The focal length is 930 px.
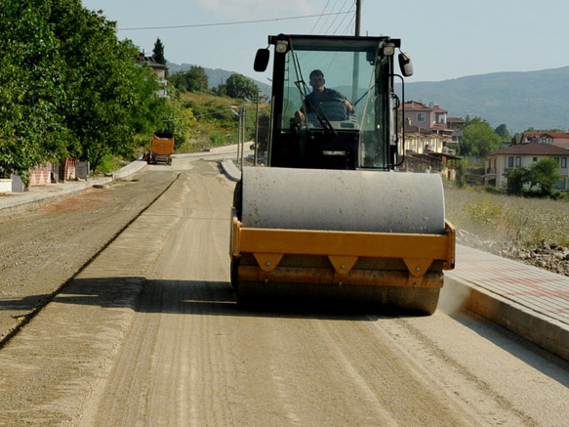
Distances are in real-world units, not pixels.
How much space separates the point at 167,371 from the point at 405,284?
3568 mm

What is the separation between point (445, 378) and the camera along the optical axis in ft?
23.3

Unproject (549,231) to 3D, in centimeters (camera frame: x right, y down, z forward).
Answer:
(770, 51, 2694)

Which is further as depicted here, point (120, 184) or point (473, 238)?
point (120, 184)

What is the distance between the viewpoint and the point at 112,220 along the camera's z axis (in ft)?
85.2

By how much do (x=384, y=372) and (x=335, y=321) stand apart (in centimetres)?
248

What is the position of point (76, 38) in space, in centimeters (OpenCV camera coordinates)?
(-1147, -964, 5126)

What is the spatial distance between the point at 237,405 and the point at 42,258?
9.95 metres

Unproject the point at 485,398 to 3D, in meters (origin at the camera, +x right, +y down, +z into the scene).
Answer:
(1.41, 1.30, 6.51)

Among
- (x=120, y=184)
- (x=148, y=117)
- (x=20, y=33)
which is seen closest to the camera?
(x=20, y=33)

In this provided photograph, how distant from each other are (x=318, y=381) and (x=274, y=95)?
572cm

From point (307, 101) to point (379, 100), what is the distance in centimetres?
93

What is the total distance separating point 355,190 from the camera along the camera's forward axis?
32.4ft

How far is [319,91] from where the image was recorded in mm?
11806

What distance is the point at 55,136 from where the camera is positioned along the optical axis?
4248cm

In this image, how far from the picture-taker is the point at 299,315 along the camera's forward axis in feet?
32.9

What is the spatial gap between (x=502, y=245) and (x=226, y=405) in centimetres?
1775

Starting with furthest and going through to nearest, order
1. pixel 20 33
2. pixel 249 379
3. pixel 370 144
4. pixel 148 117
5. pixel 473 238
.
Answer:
pixel 148 117 → pixel 20 33 → pixel 473 238 → pixel 370 144 → pixel 249 379

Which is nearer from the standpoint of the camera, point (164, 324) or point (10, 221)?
point (164, 324)

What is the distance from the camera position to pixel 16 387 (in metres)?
6.14

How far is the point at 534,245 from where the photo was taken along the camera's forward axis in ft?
76.9

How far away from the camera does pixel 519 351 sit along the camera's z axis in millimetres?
8532

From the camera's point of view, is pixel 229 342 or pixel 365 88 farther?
pixel 365 88
